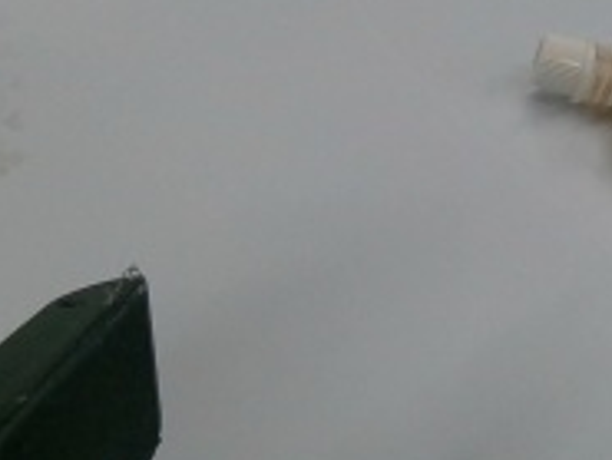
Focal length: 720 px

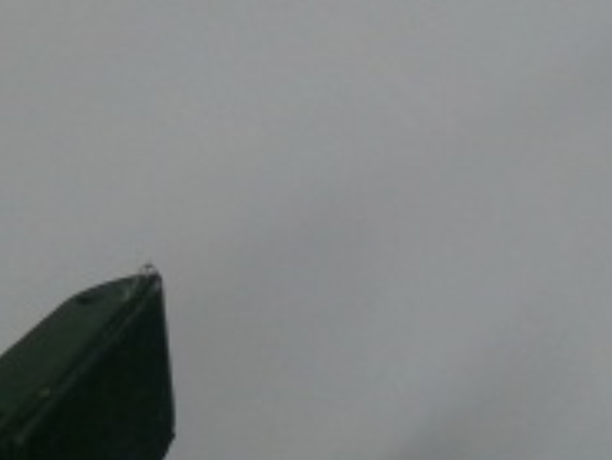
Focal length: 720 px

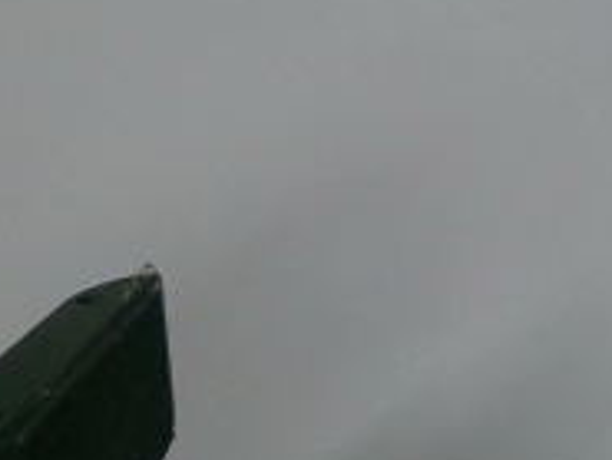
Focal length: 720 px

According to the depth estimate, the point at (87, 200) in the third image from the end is 23.2 cm from the camera.
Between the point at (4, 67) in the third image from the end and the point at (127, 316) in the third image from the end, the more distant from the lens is the point at (4, 67) in the third image from the end.
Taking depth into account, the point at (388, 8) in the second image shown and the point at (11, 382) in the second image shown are 21.6 cm apart.
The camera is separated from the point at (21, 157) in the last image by 20.7 cm.
